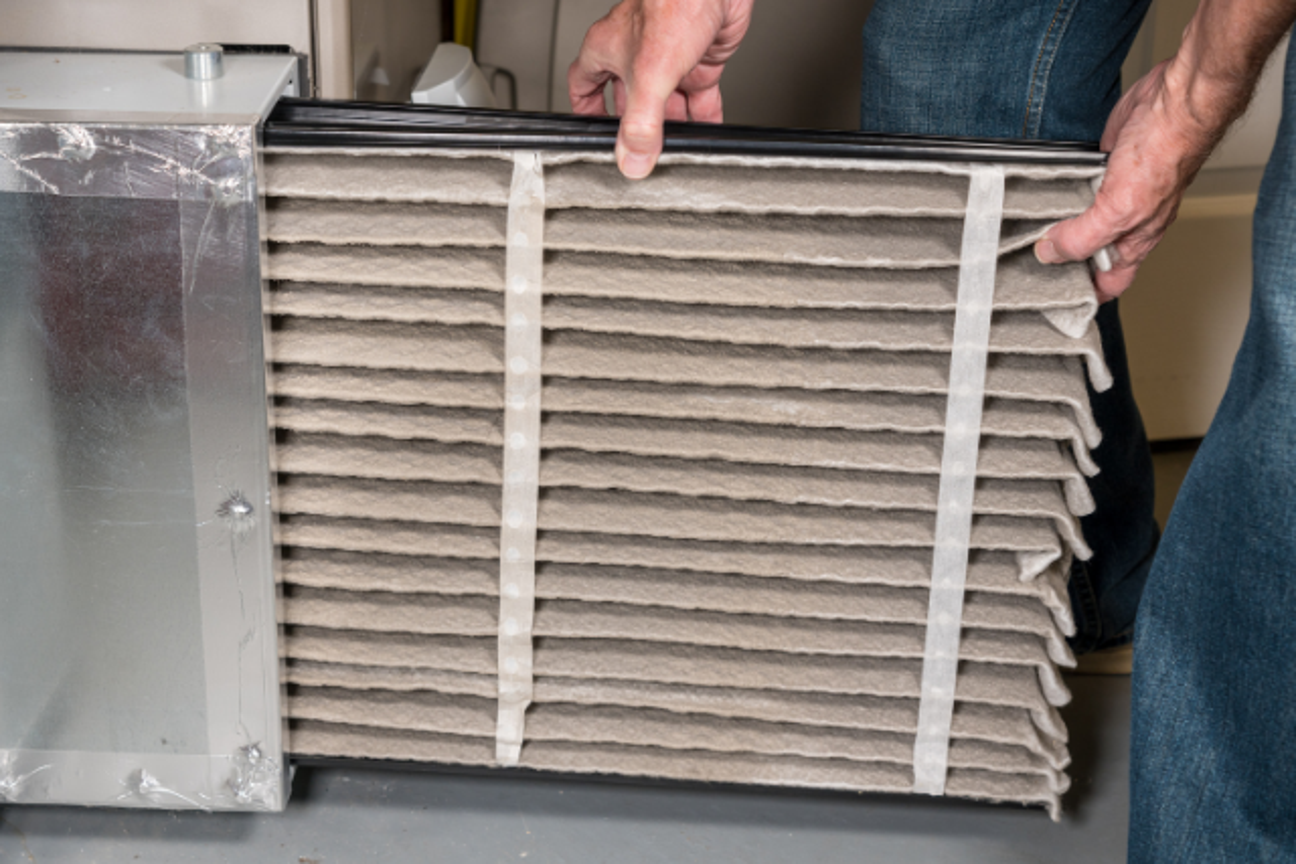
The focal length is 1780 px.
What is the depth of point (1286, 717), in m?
0.980
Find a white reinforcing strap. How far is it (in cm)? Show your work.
Pixel: (956, 476)
Edges: (926, 792), (987, 166)
Size in the image = √((987 − 926)² + (792 − 166)²) = 629 px
True size ≈ 40.5 cm
Depth = focal length × true size ÷ size in the image = 1780 × 40.5 ÷ 629 = 114.6 cm
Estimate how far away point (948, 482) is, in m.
1.151
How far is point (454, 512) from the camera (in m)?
1.167
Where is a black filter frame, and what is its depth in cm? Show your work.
Pixel: (604, 134)
Edges: (270, 122), (1102, 152)
Size in the image = √((1102 − 270)² + (152 − 122)²) = 833 px
True size ≈ 50.9 cm
Depth = focal length × true size ÷ size in the image = 1780 × 50.9 ÷ 833 = 108.8 cm
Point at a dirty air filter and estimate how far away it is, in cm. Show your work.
Pixel: (679, 450)
Edges: (272, 389), (1086, 510)
Size in the image = √((1086 − 272)² + (510 − 389)²) = 823 px
True size ≈ 53.4 cm
Depth = focal length × true size ÷ size in the image = 1780 × 53.4 ÷ 823 = 115.5 cm
